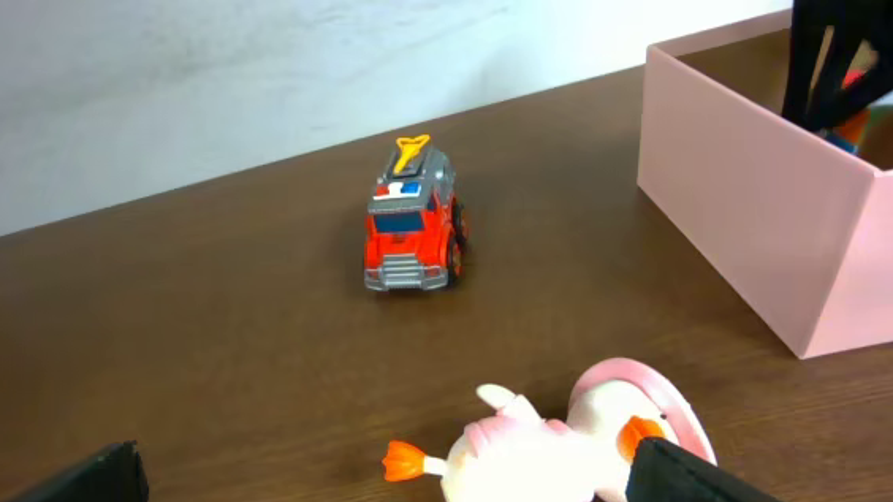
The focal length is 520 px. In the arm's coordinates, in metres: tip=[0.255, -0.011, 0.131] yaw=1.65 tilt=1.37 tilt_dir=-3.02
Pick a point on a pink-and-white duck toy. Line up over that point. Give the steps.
Pink-and-white duck toy: at (528, 466)
Going straight down, the gripper lands: below the picture
Error right in the picture ≈ 0.031 m
Error up in the picture ≈ 0.056 m
Picture right, in the arm's axes = (cos(yaw), sin(yaw)) = (cos(1.65), sin(1.65)) = (-0.079, 0.997)
Picture up, in the arm's axes = (-sin(yaw), cos(yaw)) = (-0.997, -0.079)
Move = error right * picture right + error up * picture up = 0.031 * (-0.079, 0.997) + 0.056 * (-0.997, -0.079) = (-0.058, 0.026) m
Target = tip + move = (0.255, -0.011) + (-0.058, 0.026) = (0.197, 0.015) m
Length of the move = sqrt((-0.058)^2 + 0.026^2) = 0.064 m
Lined up before the move (within 0.02 m)? 0.064 >= 0.02, so no
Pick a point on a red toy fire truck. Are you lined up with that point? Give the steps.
Red toy fire truck: at (415, 243)
Going straight down, the gripper lands: below the picture
Error right in the picture ≈ -0.006 m
Error up in the picture ≈ 0.219 m
Picture right, in the arm's axes = (cos(yaw), sin(yaw)) = (cos(1.65), sin(1.65)) = (-0.079, 0.997)
Picture up, in the arm's axes = (-sin(yaw), cos(yaw)) = (-0.997, -0.079)
Move = error right * picture right + error up * picture up = -0.006 * (-0.079, 0.997) + 0.219 * (-0.997, -0.079) = (-0.218, -0.023) m
Target = tip + move = (0.255, -0.011) + (-0.218, -0.023) = (0.037, -0.034) m
Length of the move = sqrt((-0.218)^2 + (-0.023)^2) = 0.219 m
Lined up (within 0.02 m)? 0.219 >= 0.02, so no
